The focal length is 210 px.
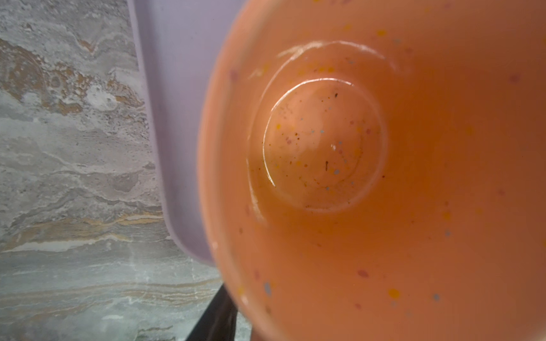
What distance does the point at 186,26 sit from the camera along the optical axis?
118 millimetres

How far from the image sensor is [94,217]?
14.1 centimetres

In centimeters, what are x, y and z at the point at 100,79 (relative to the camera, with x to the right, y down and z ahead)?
(-10.0, -5.0, 12.6)

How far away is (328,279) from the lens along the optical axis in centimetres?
7.1

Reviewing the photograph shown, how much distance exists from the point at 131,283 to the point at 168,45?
0.474 ft

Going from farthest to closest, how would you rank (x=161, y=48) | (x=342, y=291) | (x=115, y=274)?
(x=115, y=274) → (x=161, y=48) → (x=342, y=291)

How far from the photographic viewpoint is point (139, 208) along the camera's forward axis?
14.0 centimetres

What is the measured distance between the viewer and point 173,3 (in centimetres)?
11.6

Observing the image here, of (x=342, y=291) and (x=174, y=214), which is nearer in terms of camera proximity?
(x=342, y=291)

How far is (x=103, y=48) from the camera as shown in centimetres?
12.3

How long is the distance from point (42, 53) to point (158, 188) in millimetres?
94

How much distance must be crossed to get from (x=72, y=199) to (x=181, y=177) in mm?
72

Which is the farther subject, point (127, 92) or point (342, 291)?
point (127, 92)

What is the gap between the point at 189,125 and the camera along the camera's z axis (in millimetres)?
128

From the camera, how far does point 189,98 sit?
125 millimetres

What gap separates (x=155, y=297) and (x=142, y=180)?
7.7cm

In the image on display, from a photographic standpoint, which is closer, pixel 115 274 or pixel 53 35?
pixel 53 35

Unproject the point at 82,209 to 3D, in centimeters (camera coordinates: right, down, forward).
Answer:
(-12.1, 2.3, 14.0)

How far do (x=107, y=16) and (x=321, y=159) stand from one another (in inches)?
5.55

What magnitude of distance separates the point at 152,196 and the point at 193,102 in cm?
6.2

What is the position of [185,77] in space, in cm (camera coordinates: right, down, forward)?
(-5.0, -5.0, 12.3)

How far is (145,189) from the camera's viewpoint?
138 millimetres

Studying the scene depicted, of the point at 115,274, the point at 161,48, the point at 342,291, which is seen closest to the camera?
the point at 342,291
